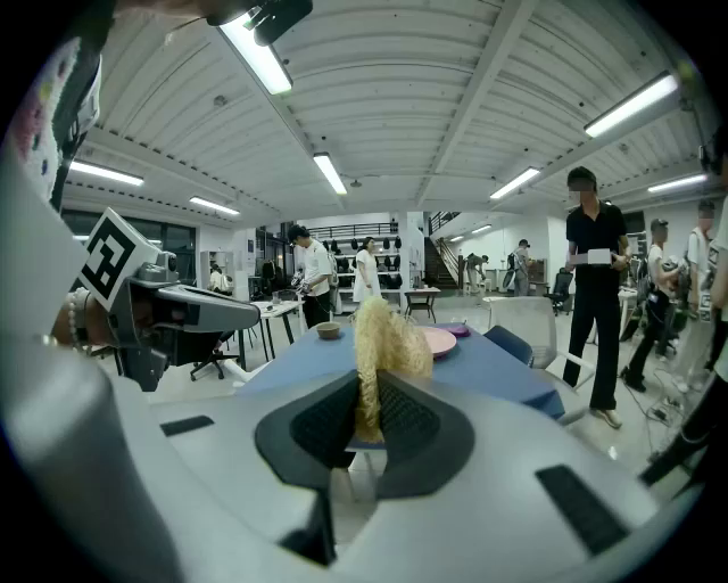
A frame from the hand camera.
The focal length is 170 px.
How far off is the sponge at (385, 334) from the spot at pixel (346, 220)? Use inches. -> 191.9 inches
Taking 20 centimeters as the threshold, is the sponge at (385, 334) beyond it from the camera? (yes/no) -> no
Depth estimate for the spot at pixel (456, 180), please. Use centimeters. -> 287.0 centimeters
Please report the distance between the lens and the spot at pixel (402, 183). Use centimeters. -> 321.3 centimeters
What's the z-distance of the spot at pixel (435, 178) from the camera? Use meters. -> 2.691 meters
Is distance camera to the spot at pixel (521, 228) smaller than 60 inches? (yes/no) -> no
